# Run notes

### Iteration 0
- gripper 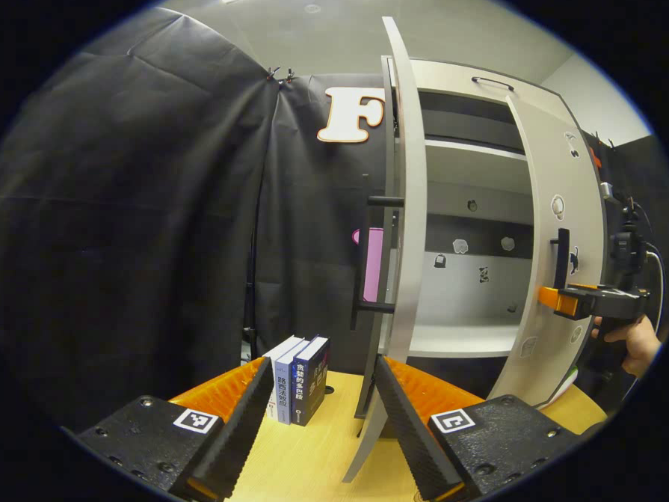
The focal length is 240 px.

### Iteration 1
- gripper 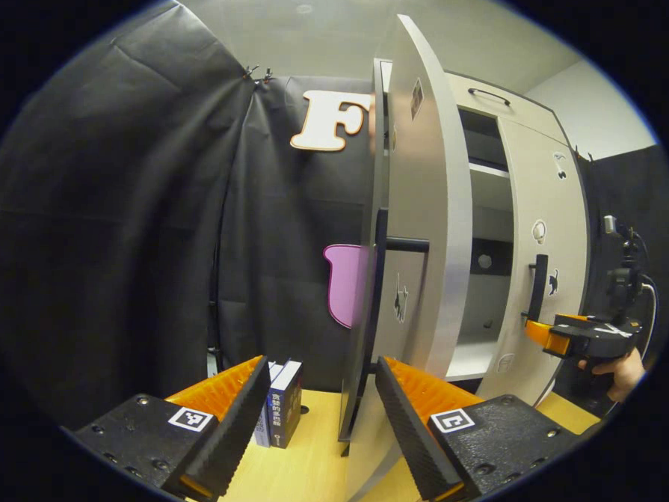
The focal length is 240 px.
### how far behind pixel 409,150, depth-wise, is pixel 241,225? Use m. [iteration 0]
0.537 metres

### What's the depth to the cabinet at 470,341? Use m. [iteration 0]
0.418 metres

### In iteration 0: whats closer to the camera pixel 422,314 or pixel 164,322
pixel 164,322

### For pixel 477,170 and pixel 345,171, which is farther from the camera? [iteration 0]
pixel 345,171

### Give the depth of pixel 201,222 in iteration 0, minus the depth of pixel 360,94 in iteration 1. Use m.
-0.132 metres

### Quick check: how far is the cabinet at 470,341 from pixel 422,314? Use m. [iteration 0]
0.217 metres

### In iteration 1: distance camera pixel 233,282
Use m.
0.654 metres

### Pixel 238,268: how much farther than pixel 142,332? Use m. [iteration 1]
0.258 metres

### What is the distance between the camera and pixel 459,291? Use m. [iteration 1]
0.109 metres

